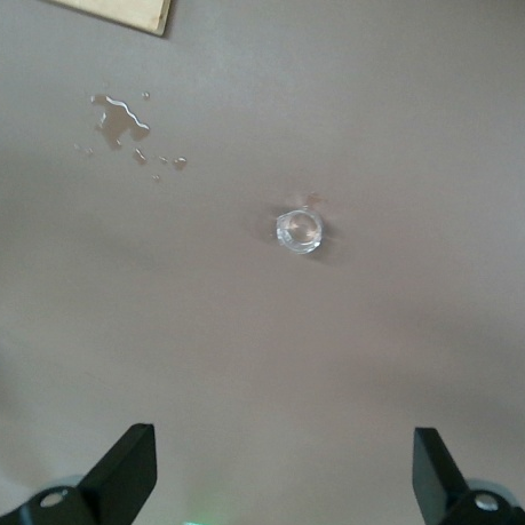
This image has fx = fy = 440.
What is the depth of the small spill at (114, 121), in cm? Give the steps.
Physical size ≈ 4.6 cm
Endpoints: (102, 133), (128, 108)
Size in pixels = √((128 − 102)² + (133 − 108)²) = 36 px
Depth = focal length × physical size ÷ size in pixels = 440 × 4.6 ÷ 36 = 56.2 cm
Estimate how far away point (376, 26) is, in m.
0.487
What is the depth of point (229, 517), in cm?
65.9
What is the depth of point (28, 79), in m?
0.532
